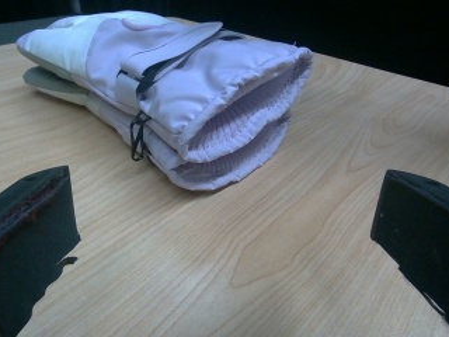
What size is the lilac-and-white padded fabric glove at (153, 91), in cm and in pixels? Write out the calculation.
True size ≈ 23.5 cm
Endpoints: (21, 53), (287, 130)
Size in pixels = √((287 − 21)² + (130 − 53)²) = 277 px
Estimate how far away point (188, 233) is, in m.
0.167
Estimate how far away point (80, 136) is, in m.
0.243
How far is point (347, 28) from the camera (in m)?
0.459
